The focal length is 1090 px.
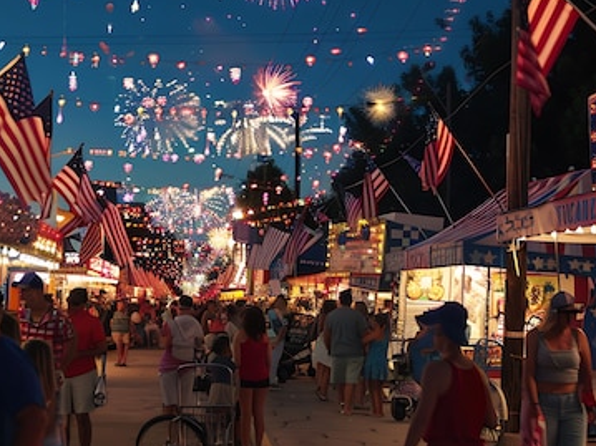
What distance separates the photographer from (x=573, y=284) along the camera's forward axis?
16.9 m

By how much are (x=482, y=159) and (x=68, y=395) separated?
121 ft

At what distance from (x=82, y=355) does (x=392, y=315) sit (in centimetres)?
1357

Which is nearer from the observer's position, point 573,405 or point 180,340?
point 573,405

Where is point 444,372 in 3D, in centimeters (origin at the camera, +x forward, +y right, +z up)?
(606, 80, -82)

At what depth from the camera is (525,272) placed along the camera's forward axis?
573 inches

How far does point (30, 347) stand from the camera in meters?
6.70

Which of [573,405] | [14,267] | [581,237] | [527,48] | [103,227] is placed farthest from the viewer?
[103,227]

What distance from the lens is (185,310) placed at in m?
14.2

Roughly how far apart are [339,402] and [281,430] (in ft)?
13.7

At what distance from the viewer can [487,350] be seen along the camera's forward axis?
17.3m

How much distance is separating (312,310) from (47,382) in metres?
34.2

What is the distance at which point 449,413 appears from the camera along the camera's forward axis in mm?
6009

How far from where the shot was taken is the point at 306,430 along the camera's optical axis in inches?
621

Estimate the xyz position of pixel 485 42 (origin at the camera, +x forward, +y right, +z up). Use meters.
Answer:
(43.29, 7.39, 7.15)

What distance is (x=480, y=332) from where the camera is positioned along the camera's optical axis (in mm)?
20314

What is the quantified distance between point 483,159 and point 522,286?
3226 cm

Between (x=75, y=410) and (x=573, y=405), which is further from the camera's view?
(x=75, y=410)

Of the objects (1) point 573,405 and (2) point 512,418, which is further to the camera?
(2) point 512,418

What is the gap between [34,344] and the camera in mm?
6717

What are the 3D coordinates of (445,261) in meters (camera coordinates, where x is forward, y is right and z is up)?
(18.52, 2.48, -0.64)

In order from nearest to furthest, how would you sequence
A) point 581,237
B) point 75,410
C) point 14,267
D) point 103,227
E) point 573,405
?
point 573,405 < point 75,410 < point 581,237 < point 14,267 < point 103,227

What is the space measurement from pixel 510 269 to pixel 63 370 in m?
6.56
